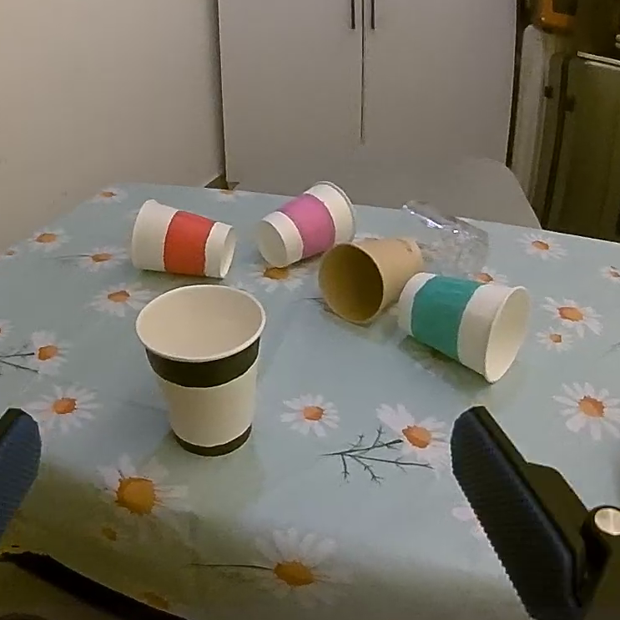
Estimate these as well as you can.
If I tell you to grab whichever is farther left in the image, which do you take, the brown cup at (361, 279) or the black-banded white paper cup at (199, 335)? Answer: the black-banded white paper cup
Suppose you skip the black-banded white paper cup at (199, 335) except when it is nearer the camera than the brown cup at (361, 279). Do you skip the black-banded white paper cup at (199, 335)? Answer: no
Put a dot at the midpoint of the black-banded white paper cup at (199, 335) and the brown cup at (361, 279): is the brown cup at (361, 279) to the dot's right or left? Answer: right
